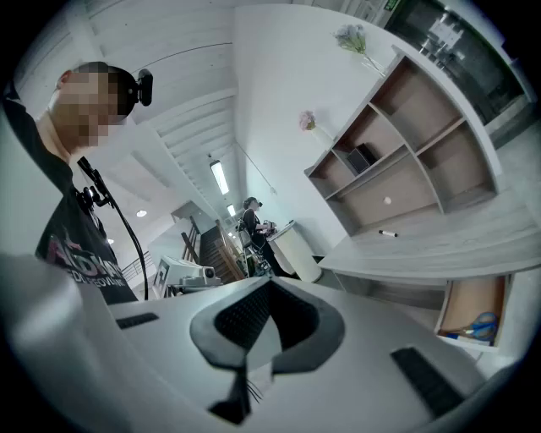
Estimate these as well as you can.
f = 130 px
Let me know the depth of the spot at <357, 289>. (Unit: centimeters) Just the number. 67.7
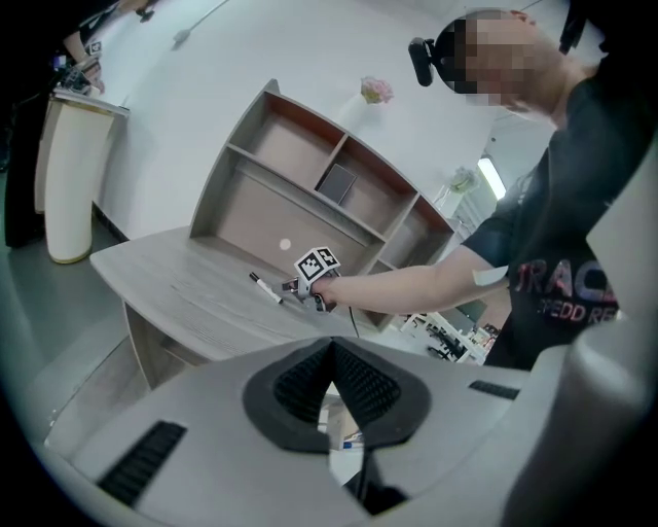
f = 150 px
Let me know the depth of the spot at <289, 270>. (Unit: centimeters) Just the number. 60.8
